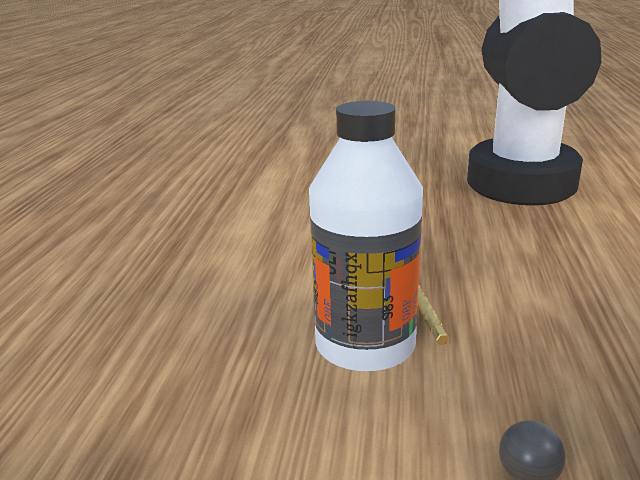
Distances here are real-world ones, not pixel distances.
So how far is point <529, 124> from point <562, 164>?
4.6 cm
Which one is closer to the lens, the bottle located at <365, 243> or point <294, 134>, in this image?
the bottle located at <365, 243>
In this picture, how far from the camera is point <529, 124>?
52.8 cm
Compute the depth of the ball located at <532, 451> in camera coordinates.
25.5 cm
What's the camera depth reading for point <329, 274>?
32.4 cm
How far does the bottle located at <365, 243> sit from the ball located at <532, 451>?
12.1 cm
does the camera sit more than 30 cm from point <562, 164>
yes
